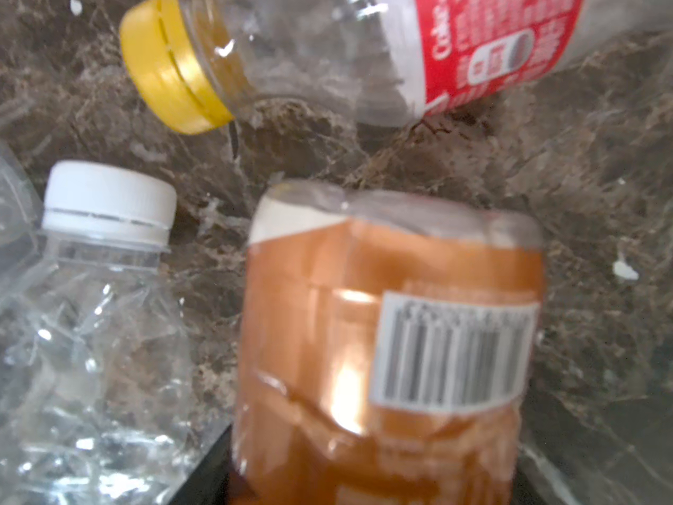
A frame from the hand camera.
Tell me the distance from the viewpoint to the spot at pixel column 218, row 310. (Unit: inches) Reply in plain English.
The spot at pixel column 218, row 310 is at a depth of 5 in.
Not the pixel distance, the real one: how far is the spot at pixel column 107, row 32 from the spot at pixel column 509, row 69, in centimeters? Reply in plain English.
The real-world distance between the spot at pixel column 107, row 32 and the spot at pixel column 509, row 69 is approximately 14 cm.
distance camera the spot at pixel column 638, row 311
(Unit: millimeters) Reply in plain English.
The camera is separated from the spot at pixel column 638, row 311 by 100 mm.
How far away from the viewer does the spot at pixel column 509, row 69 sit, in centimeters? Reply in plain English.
In this image, the depth of the spot at pixel column 509, row 69 is roughly 7 cm.
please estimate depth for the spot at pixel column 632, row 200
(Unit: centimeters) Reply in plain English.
The depth of the spot at pixel column 632, row 200 is 10 cm.
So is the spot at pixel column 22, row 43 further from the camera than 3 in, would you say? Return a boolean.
True
